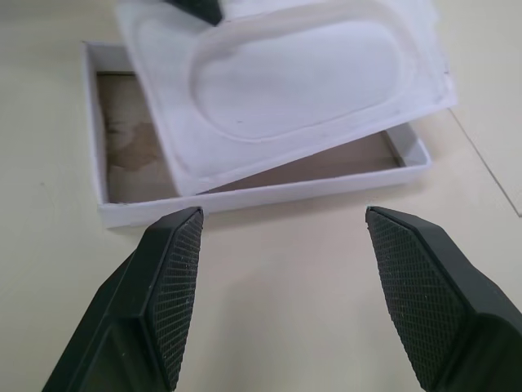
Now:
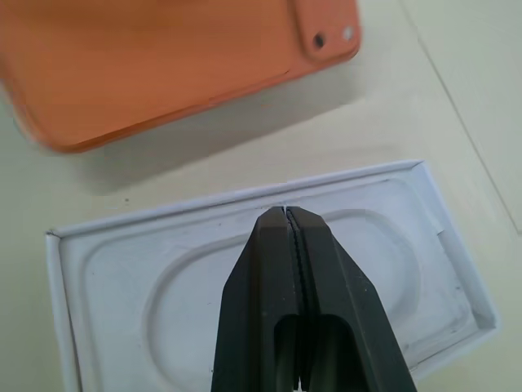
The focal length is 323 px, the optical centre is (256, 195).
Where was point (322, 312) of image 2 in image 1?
on the gripper
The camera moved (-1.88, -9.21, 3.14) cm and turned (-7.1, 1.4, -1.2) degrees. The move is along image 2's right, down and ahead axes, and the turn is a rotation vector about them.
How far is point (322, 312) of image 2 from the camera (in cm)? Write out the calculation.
In image 1: it moves with the camera, so can't triangulate
Depth ≈ 5.7 cm
